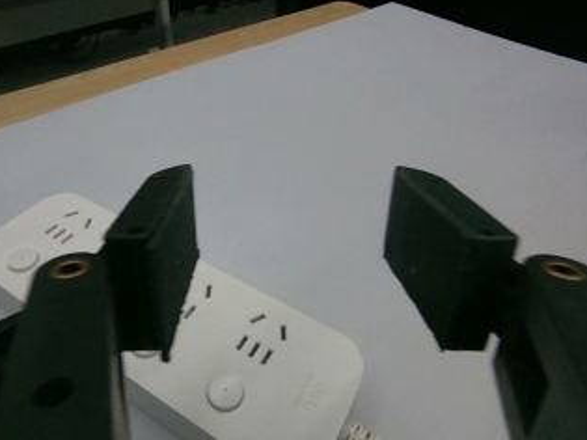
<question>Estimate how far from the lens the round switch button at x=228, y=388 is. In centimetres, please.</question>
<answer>Approximately 16.3 cm</answer>
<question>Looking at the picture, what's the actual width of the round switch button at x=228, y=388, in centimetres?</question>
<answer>Approximately 1.3 cm</answer>
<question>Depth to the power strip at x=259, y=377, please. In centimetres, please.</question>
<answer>Approximately 16.9 cm</answer>
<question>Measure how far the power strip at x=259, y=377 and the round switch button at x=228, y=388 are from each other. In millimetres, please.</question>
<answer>Approximately 14 mm</answer>
